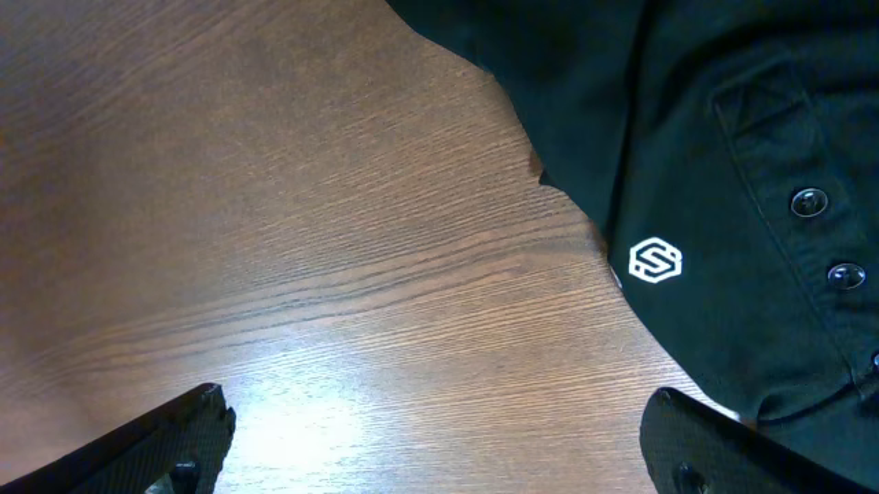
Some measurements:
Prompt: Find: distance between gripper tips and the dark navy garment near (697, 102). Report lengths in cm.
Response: 15.2 centimetres

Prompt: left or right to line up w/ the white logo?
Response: right

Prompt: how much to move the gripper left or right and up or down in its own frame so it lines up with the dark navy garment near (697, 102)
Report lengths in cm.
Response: right: 9.8 centimetres, up: 5.1 centimetres

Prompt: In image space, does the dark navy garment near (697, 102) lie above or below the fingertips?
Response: above

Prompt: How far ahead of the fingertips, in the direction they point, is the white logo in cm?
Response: 10.8 centimetres

